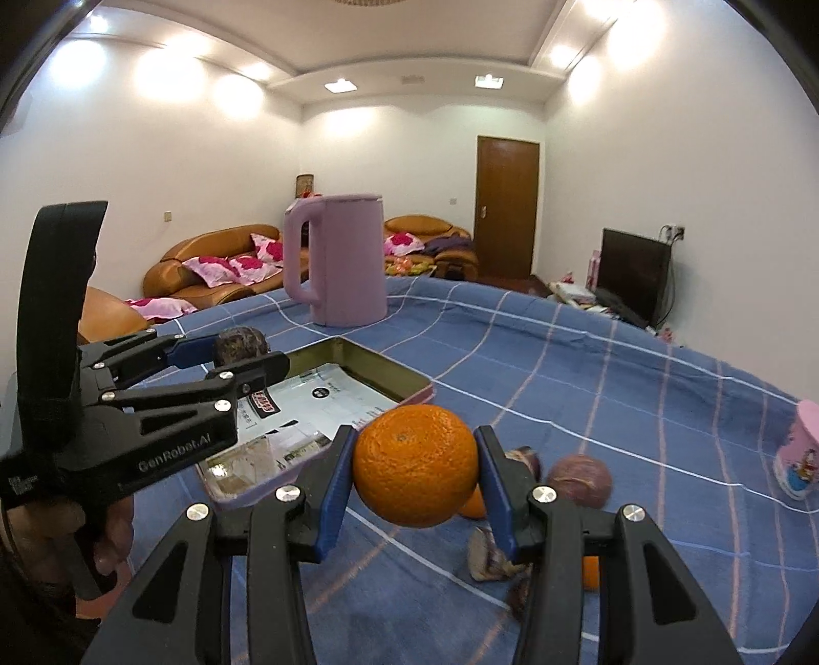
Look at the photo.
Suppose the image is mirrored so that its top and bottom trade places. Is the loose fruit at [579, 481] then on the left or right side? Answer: right
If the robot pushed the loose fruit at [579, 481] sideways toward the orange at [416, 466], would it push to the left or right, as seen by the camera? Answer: left
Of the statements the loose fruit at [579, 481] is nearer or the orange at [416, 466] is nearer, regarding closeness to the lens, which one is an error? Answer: the loose fruit is nearer
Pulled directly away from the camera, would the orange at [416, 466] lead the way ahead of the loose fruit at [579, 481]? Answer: no
